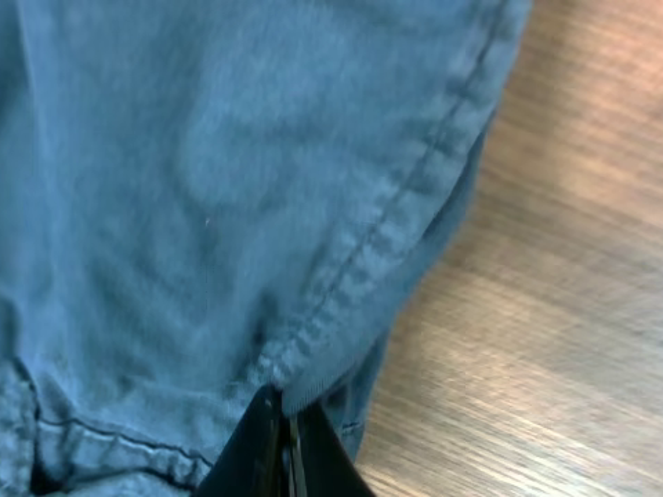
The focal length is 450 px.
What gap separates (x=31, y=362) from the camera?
145 millimetres

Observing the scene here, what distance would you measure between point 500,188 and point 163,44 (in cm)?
8.8

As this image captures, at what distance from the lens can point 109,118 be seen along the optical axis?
0.115m

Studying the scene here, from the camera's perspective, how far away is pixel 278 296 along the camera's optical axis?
122 millimetres

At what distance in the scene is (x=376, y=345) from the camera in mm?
119

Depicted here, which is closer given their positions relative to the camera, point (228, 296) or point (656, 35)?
point (656, 35)

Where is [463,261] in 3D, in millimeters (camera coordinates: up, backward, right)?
(-3, -111, 31)

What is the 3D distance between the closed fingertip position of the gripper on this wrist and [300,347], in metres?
0.025

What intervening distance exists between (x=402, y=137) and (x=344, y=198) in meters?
0.020

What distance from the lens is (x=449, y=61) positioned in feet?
0.333

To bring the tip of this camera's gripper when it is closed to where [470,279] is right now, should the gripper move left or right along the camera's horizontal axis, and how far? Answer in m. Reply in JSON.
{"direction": "right", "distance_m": 0.043}

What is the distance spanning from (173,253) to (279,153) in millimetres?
42

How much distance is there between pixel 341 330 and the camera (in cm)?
11.8

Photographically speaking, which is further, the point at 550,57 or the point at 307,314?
the point at 307,314

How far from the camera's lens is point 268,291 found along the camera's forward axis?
0.123 meters

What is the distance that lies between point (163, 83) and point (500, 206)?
88 mm

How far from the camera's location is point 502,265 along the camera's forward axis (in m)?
0.110

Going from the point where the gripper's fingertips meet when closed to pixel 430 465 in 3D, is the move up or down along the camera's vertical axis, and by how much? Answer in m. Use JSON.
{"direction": "down", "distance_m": 0.026}

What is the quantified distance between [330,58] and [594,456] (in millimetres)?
118

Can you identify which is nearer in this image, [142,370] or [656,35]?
[656,35]

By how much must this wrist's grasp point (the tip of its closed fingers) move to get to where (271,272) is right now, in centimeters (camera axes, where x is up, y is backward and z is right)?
(2.7, -2.7, -0.7)

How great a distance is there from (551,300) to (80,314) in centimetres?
13.2

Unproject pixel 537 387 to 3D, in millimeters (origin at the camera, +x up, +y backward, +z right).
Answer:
(-35, -116, 51)

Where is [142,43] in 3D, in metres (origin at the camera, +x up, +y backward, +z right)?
(0.052, -0.108, -0.047)

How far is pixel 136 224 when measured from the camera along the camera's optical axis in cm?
12.2
